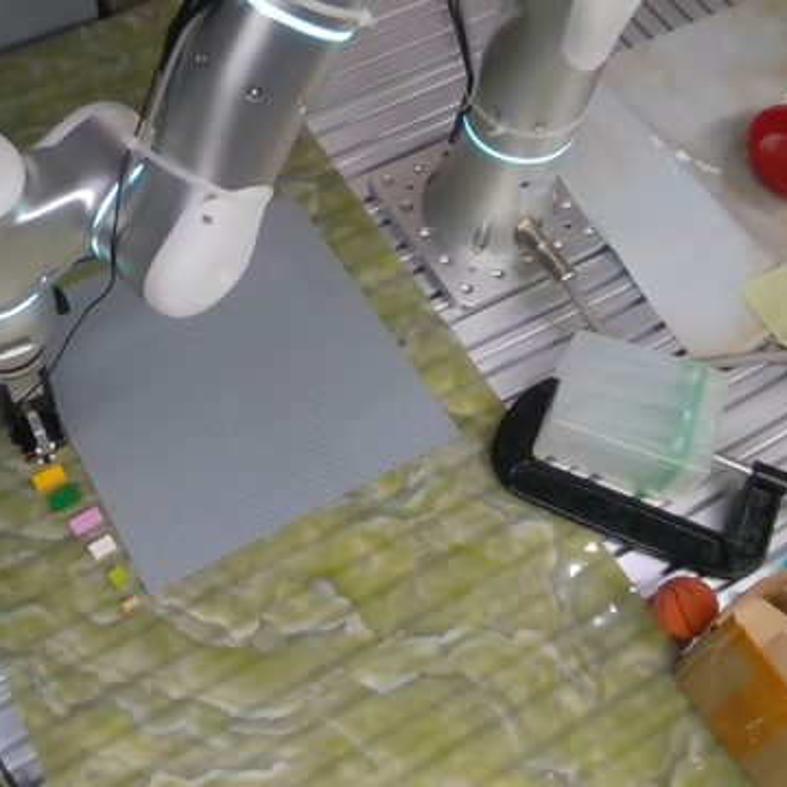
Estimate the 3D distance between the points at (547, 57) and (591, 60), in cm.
4.3
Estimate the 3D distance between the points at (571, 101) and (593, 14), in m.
0.132
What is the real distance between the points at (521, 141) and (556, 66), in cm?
10.3
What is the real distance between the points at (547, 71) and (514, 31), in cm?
4.9
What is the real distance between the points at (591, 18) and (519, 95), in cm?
12.6
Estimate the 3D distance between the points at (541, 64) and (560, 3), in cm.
7.9
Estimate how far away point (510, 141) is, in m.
1.058
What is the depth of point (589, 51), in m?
0.941
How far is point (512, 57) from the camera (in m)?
0.984
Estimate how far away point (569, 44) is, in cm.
93.0
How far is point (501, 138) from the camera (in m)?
1.061
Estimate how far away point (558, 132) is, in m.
1.047
